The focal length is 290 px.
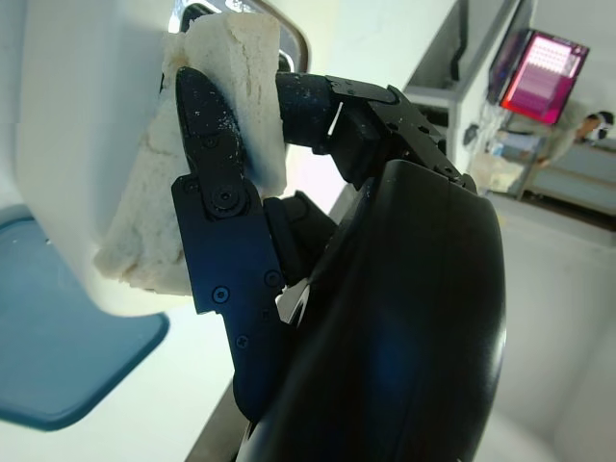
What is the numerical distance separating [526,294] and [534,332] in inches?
21.17

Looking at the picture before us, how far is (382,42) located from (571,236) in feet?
17.382

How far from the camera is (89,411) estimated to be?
33.8 cm

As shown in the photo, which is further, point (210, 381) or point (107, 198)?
point (210, 381)

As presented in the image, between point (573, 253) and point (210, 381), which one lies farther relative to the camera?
point (573, 253)

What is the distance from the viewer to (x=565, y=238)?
4.162 metres

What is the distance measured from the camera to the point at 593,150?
3.075 metres

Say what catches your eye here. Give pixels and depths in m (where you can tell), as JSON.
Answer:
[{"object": "toaster wall", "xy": [78, 144], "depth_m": 0.129}, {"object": "bread", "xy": [236, 107]}]

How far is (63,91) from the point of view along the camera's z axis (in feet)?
0.452

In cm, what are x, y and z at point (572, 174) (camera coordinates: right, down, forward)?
(343.8, -63.5, 354.0)

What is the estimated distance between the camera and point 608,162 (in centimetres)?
305.0

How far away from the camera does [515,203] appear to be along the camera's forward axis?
4.628 m

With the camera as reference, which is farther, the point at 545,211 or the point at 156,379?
the point at 545,211

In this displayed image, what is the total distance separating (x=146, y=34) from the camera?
114 millimetres

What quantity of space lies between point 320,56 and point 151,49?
0.114m

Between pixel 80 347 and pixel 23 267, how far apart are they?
11.8cm

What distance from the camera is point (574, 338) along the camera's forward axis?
12.554 feet

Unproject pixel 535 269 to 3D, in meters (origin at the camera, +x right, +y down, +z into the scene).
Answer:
(3.549, 0.661, 4.256)
